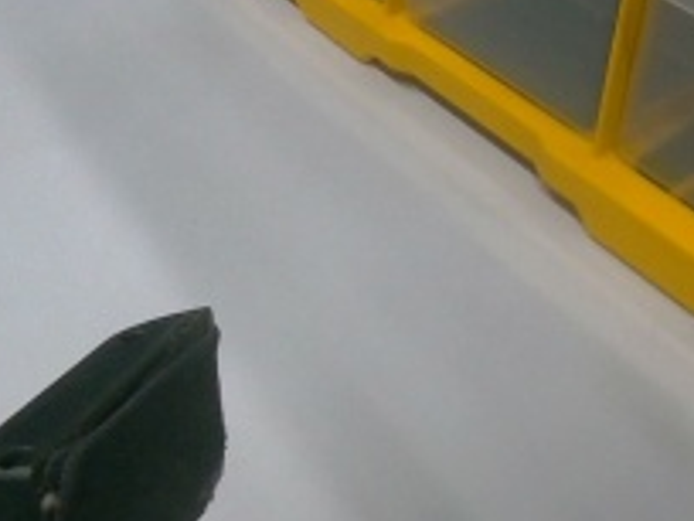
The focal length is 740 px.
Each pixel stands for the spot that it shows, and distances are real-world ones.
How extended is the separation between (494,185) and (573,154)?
3.7cm

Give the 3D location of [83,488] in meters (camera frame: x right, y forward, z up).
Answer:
(-0.023, 0.067, -0.020)

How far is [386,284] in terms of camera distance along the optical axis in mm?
250

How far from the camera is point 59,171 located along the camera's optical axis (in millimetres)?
306

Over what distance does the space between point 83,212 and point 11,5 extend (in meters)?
0.17

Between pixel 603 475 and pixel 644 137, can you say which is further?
pixel 644 137

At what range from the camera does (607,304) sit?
234 mm

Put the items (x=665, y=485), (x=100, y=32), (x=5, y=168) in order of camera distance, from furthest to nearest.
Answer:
1. (x=100, y=32)
2. (x=5, y=168)
3. (x=665, y=485)

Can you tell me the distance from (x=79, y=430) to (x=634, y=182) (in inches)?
8.26

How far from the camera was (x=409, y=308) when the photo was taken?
242mm

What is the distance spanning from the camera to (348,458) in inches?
8.11

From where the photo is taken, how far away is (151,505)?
7.8 centimetres

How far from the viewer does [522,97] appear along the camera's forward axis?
0.903ft

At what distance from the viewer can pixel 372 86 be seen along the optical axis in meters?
0.33

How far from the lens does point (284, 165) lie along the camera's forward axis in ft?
0.98

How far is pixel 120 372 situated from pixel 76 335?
0.18 m

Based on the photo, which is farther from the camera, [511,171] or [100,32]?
[100,32]

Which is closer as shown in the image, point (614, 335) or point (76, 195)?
point (614, 335)

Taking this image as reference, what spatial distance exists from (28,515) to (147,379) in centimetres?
1.9

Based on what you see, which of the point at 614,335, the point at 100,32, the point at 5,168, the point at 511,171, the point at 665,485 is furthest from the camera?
the point at 100,32

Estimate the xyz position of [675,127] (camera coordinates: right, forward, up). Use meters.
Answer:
(0.100, 0.216, 0.041)

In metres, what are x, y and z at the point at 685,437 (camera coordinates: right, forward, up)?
(0.097, 0.198, -0.050)
